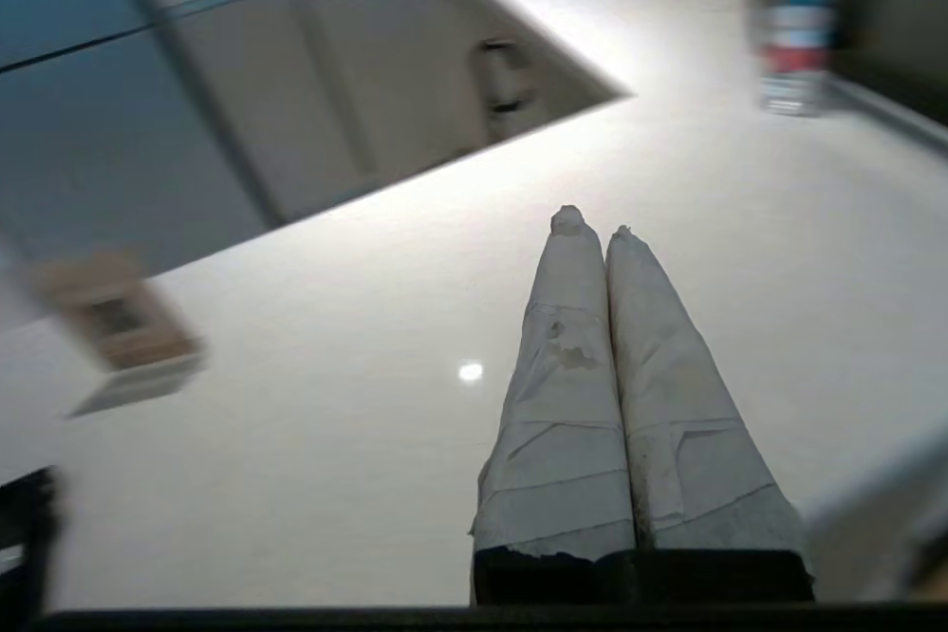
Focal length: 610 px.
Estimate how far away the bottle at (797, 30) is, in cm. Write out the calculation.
Physical size ≈ 7.8 cm
Edge pixels: (768, 27), (829, 34)
Size in the image = √((829 - 768)² + (34 - 27)²) = 61 px
Depth = focal length × physical size / size in the image = 610 × 7.8 / 61 = 78.0 cm
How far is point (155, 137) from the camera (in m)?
1.676
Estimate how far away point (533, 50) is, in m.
1.161
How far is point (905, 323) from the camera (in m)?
0.567
